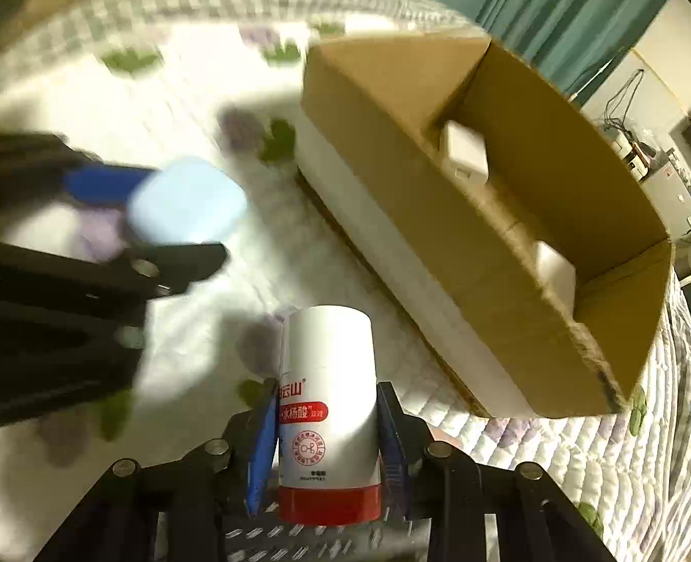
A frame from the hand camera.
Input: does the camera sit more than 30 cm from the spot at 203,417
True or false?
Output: False
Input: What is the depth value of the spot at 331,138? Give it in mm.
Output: Around 145 mm
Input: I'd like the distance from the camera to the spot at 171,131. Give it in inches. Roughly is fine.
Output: Around 6 in
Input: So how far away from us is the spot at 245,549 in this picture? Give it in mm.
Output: Around 89 mm
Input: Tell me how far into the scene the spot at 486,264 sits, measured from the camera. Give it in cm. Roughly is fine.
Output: Around 11 cm
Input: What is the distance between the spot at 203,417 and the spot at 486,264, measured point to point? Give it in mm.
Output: Around 147 mm
